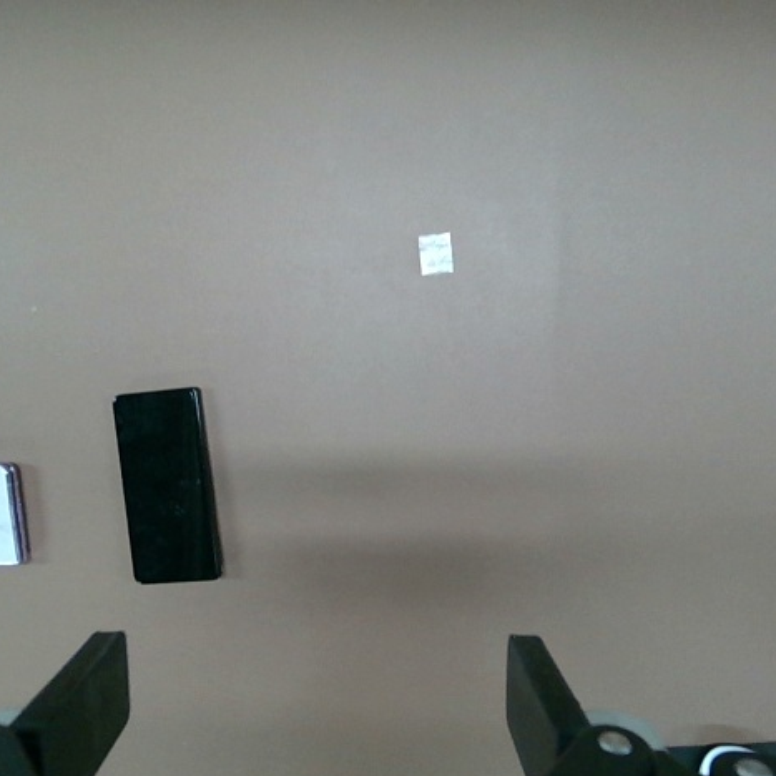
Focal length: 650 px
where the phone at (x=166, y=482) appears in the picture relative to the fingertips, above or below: above
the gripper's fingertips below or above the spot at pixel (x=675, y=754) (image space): above
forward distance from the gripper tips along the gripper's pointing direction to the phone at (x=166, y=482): 35.5 centimeters
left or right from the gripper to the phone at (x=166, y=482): left
